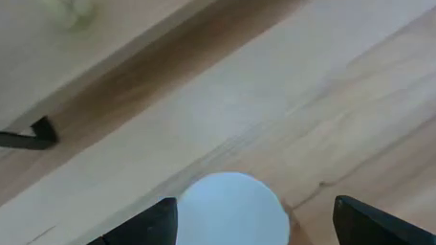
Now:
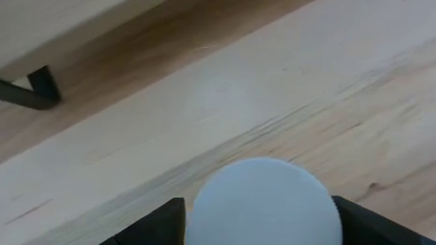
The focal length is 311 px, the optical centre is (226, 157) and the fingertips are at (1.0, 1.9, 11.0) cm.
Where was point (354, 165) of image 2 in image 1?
[304, 168]
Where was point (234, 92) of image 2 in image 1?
[201, 117]
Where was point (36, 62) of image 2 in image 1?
[38, 114]
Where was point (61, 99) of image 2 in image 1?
[58, 139]
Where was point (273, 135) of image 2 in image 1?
[236, 150]
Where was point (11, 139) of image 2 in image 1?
[20, 177]
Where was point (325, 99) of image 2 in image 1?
[276, 115]
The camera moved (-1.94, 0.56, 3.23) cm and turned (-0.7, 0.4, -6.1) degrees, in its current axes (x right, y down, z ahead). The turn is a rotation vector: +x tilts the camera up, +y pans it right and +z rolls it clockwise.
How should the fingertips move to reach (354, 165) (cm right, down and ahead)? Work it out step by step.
Match in image 1: (304, 168)
Lens distortion: small
Corrected for the turn = (304, 168) rotated by (0.7, -0.4, 6.1) degrees = (300, 172)
Disparity in x = 300 - 354 = -54 px
Pixels from centre = 300 - 226 = 74 px
Depth = (focal length * move right - pixels from centre * move ahead) / disparity = (311 * (-1.94) - 74 * 3.23) / (-54) = (-603.34 - 239.02) / (-54) = -842.36 / (-54) = 15.6 cm
Right of the camera = (x - centre x) * depth / focal length = (354 - 226) * 15.6 / 311 = 6.4 cm
Down from the camera = (y - centre y) * depth / focal length = (165 - 157) * 15.6 / 311 = 0.4 cm
Offset = (right, down, depth) - fingertips = (6.4, 0.4, 15.6) - (1.0, 1.9, 11.0) = (5.4, -1.5, 4.6) cm
Would closing now pinch that exact spot? no
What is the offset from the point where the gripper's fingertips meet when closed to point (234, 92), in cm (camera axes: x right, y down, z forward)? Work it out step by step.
Match in image 1: (201, 117)
Lens distortion: small
Corrected for the turn = (201, 117) rotated by (0.7, -0.4, 6.1) degrees = (203, 111)
Disparity in x = 203 - 234 = -31 px
Pixels from centre = 203 - 226 = -23 px
Depth = (focal length * move right - pixels from centre * move ahead) / disparity = (311 * (-1.94) - (-23) * 3.23) / (-31) = (-603.34 - (-74.29)) / (-31) = -529.05 / (-31) = 17.1 cm
Right of the camera = (x - centre x) * depth / focal length = (234 - 226) * 17.1 / 311 = 0.4 cm
Down from the camera = (y - centre y) * depth / focal length = (92 - 157) * 17.1 / 311 = -3.6 cm
Offset = (right, down, depth) - fingertips = (0.4, -3.6, 17.1) - (1.0, 1.9, 11.0) = (-0.6, -5.5, 6.1) cm
Would closing now pinch that exact spot? no
